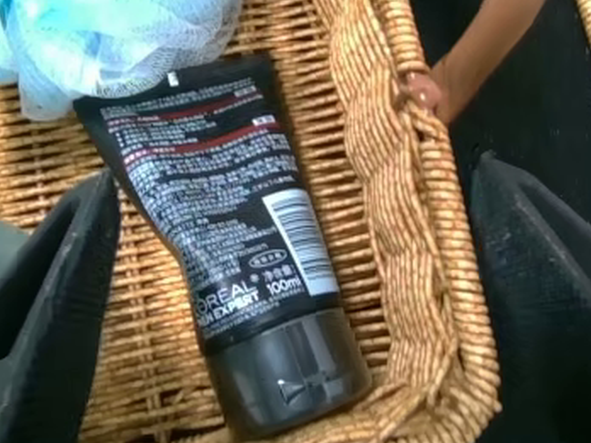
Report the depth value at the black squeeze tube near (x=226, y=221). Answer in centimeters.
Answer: 17.6 cm
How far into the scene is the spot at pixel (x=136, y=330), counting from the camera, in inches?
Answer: 7.9 in
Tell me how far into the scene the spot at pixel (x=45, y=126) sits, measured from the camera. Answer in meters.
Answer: 0.208 m
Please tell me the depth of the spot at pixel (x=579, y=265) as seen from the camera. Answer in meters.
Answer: 0.091 m
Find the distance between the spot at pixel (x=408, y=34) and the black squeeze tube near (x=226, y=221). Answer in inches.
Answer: 3.2 in
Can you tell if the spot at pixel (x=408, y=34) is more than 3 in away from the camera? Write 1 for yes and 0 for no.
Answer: 1
